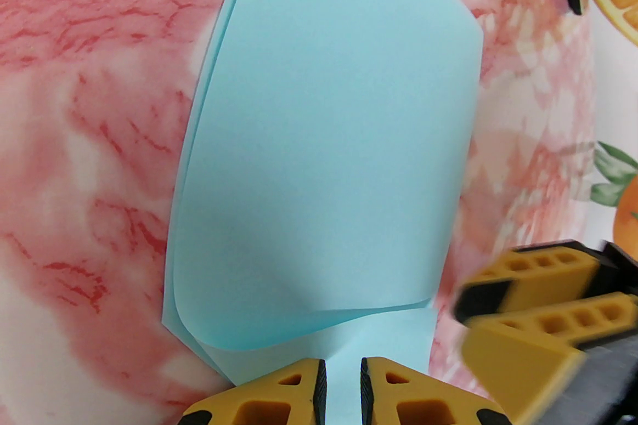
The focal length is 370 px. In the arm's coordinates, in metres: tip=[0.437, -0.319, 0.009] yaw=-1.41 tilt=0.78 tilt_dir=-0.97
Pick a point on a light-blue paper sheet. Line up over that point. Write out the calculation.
Light-blue paper sheet: at (322, 160)
Going straight down, the gripper lands at: (315, 356)
Gap right in the image ≈ 0.002 m
Gap up in the image ≈ 0.052 m
Image right, in the arm's axes = (cos(yaw), sin(yaw)) = (cos(-1.41), sin(-1.41)) = (0.160, -0.987)
Image up, in the arm's axes = (-sin(yaw), cos(yaw)) = (0.987, 0.160)
Move = gap right × image right + gap up × image up = 0.002 × (0.160, -0.987) + 0.052 × (0.987, 0.160) = (0.052, 0.006) m
Target = tip + move = (0.437, -0.319) + (0.052, 0.006) = (0.489, -0.313) m
Distance to move = √(0.052² + 0.006²) = 0.052 m
Lined up to begin with (within 0.02 m)? 0.052 ≥ 0.02, so no
